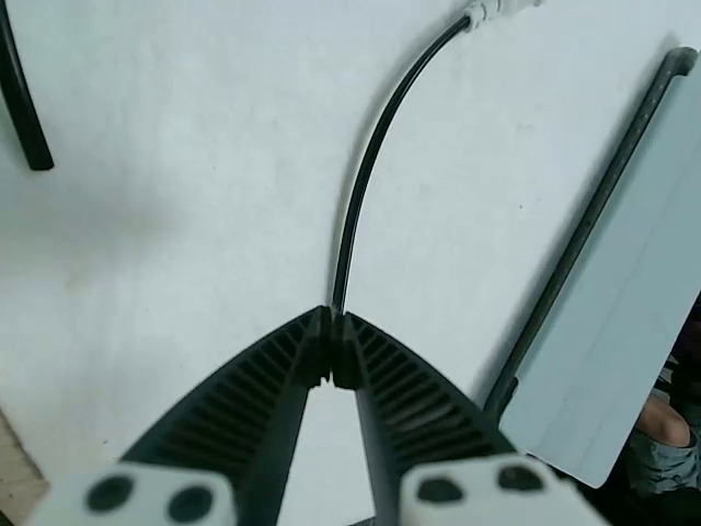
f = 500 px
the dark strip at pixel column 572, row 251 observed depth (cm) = 29
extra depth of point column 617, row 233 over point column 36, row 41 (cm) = 18
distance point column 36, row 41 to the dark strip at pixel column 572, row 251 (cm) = 27
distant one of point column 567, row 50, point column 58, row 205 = point column 567, row 50
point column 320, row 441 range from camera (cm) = 22
